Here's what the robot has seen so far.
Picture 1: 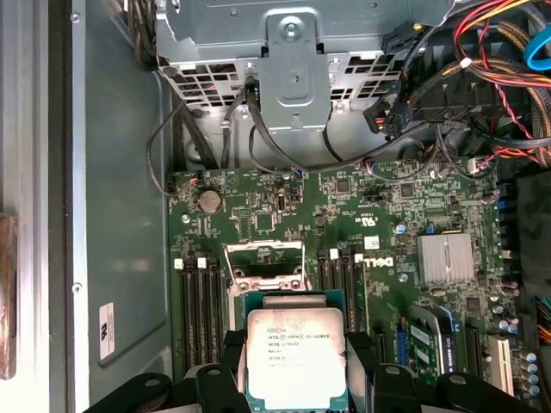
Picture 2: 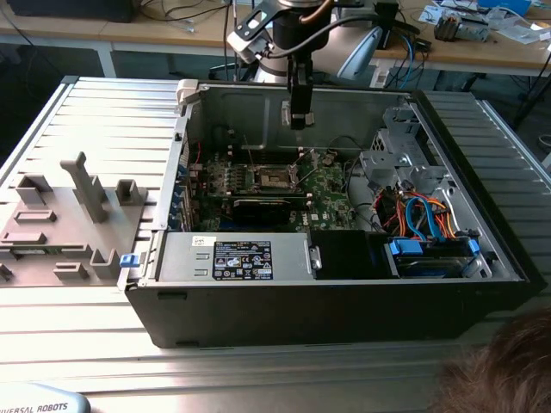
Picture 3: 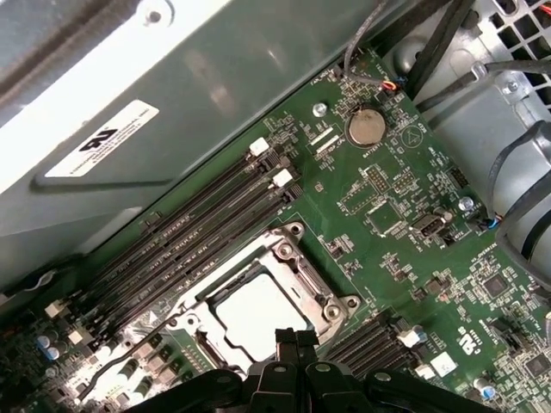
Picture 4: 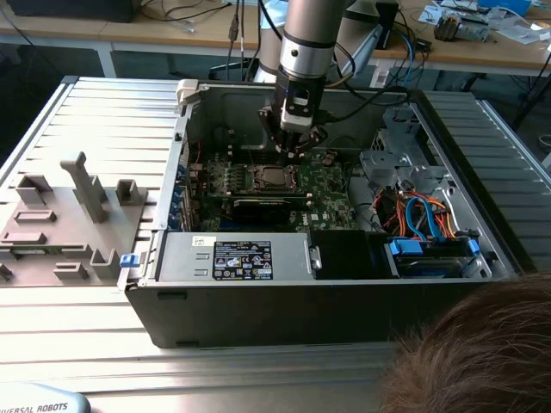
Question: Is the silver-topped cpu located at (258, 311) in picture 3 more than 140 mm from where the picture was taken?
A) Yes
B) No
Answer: A) Yes

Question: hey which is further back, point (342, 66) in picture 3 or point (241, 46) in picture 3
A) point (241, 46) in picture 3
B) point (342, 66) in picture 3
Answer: B) point (342, 66) in picture 3

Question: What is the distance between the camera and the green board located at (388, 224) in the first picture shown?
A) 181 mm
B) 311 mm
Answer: B) 311 mm

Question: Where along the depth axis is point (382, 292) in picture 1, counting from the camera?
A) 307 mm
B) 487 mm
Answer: A) 307 mm

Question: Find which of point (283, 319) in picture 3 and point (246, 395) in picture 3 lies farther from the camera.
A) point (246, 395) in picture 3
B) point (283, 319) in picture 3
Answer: B) point (283, 319) in picture 3

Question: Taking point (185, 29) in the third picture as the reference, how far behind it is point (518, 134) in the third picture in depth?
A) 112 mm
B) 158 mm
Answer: B) 158 mm

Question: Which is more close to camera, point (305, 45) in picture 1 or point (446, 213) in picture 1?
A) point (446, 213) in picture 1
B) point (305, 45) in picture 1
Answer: B) point (305, 45) in picture 1

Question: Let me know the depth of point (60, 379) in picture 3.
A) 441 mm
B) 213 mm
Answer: B) 213 mm

